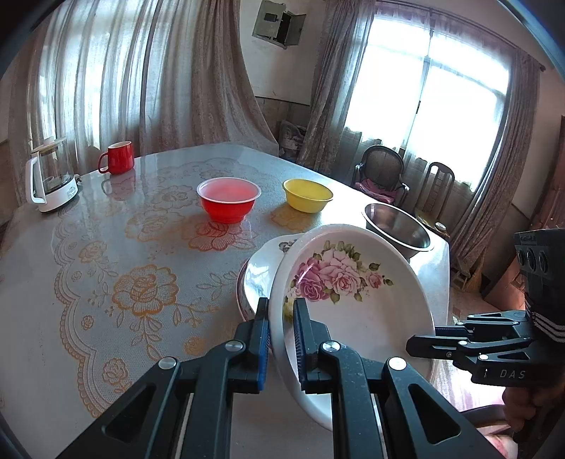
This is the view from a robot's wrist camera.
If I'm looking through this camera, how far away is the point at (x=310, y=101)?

roughly 87.0 in

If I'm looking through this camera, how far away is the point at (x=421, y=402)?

roughly 1.9 in

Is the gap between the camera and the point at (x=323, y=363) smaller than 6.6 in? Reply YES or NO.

YES

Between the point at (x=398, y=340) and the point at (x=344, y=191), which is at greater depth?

the point at (x=344, y=191)

